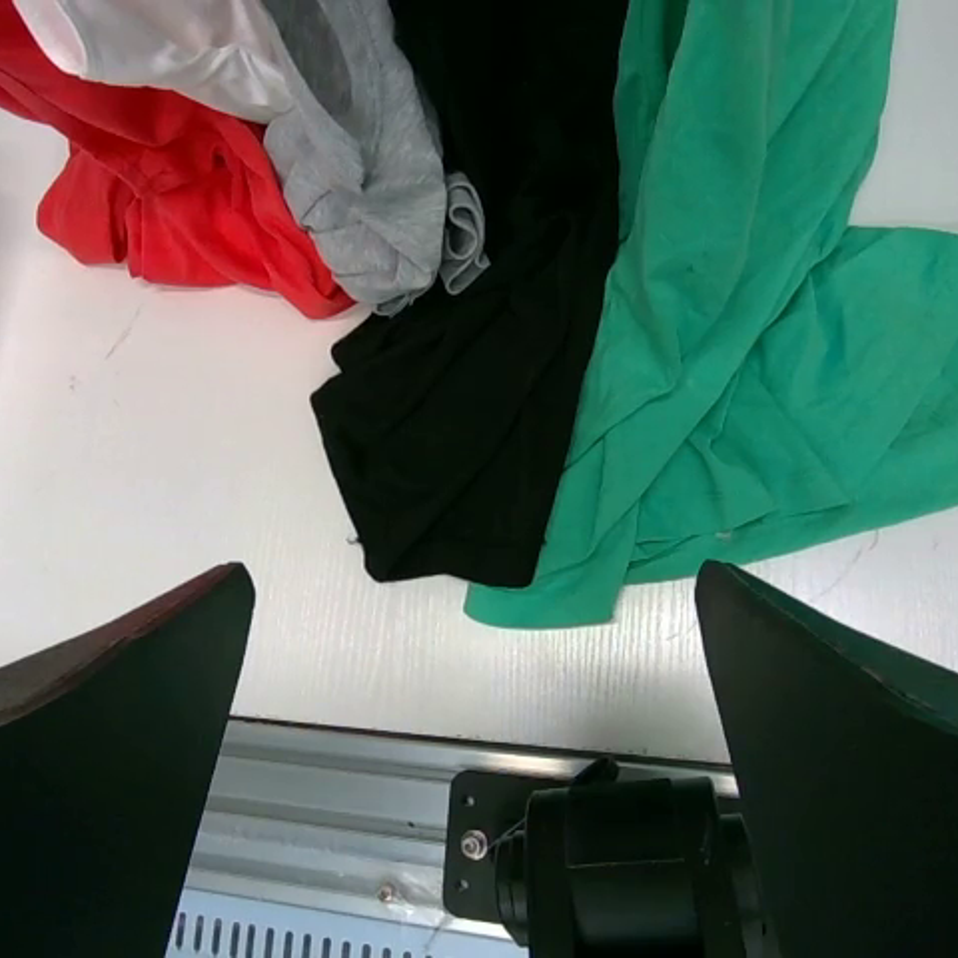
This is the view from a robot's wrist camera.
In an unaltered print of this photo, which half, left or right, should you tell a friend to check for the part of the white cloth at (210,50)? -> left
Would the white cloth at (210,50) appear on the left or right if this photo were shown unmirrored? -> left
